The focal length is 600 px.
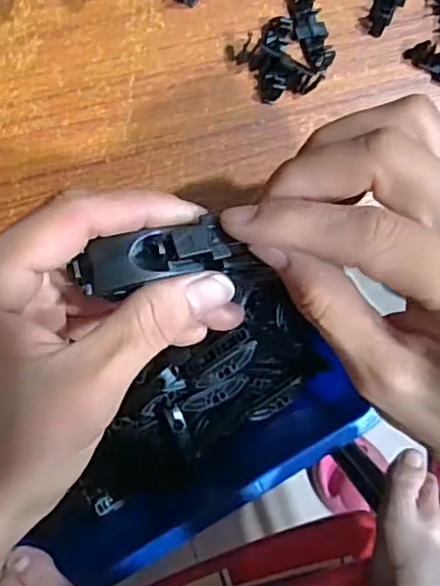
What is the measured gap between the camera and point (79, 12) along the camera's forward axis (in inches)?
9.18

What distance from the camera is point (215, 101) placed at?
0.243m

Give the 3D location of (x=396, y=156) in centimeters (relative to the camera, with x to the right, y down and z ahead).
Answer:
(4.6, -3.6, 15.7)

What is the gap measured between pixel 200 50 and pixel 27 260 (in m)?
0.132

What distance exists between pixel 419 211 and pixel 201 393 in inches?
19.49

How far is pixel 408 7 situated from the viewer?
0.819ft

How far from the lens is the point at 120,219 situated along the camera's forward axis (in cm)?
16.6

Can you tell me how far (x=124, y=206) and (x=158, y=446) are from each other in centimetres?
51.2

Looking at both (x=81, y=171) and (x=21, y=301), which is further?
(x=81, y=171)

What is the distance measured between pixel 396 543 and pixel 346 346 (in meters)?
0.327

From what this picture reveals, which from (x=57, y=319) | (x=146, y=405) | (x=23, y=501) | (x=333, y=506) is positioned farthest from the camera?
(x=333, y=506)

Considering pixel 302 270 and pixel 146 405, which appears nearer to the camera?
pixel 302 270

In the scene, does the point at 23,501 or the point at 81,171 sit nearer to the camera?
the point at 23,501

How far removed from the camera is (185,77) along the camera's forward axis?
241 mm

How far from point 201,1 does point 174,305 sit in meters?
0.143

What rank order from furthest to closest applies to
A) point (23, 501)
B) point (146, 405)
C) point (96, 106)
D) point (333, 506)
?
1. point (333, 506)
2. point (146, 405)
3. point (96, 106)
4. point (23, 501)

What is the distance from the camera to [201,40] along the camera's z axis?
0.791 ft

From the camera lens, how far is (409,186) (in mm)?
159

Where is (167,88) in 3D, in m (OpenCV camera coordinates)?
(-0.022, -0.085, 0.240)

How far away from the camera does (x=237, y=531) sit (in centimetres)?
85.2

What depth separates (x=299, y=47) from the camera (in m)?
0.245

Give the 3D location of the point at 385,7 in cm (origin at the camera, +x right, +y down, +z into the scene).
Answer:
(7.0, -12.1, 24.5)
